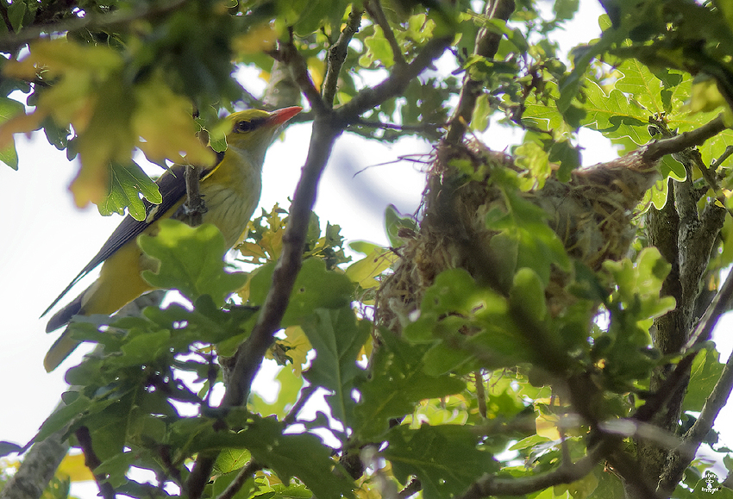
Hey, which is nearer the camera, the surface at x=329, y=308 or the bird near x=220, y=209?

the surface at x=329, y=308

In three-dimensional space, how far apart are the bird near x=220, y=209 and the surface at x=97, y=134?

0.35 meters

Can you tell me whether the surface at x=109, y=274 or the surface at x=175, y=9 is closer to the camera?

the surface at x=175, y=9

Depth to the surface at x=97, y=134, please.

0.30 meters

